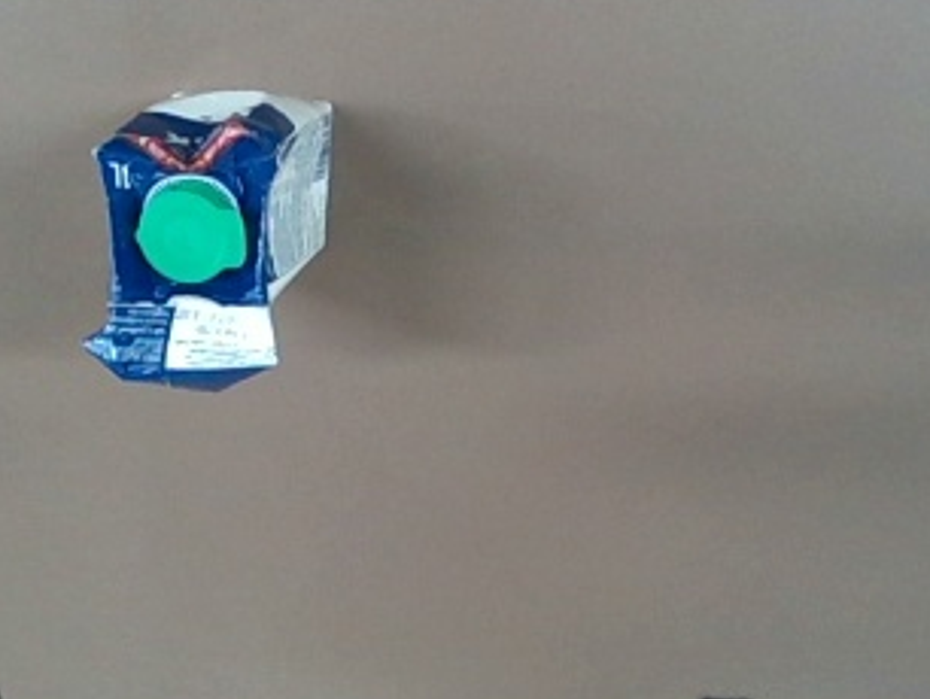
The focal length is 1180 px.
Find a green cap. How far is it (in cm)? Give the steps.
Position in the image: (192, 235)
Edges: (191, 177), (191, 284)
Size in the image = 284 − 177 = 107 px
Actual size ≈ 3.4 cm
Distance from the camera = focal length × actual size ÷ size in the image = 1180 × 3.4 ÷ 107 = 37.5 cm
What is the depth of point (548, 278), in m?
0.57
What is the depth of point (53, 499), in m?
0.60
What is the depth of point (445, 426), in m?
0.59
